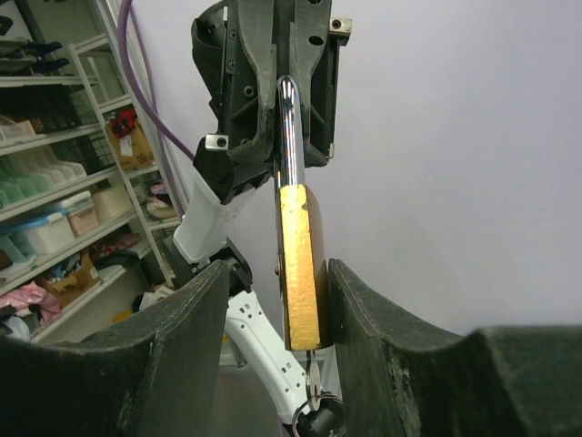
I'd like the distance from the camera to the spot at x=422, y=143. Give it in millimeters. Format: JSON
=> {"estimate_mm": 612}
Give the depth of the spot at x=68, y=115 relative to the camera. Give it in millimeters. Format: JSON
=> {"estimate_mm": 2198}
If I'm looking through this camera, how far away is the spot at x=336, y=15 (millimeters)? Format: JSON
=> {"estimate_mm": 553}
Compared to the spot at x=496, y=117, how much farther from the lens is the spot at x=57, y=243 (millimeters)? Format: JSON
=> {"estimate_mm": 1413}
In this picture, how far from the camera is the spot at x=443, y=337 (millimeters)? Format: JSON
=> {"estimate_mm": 69}
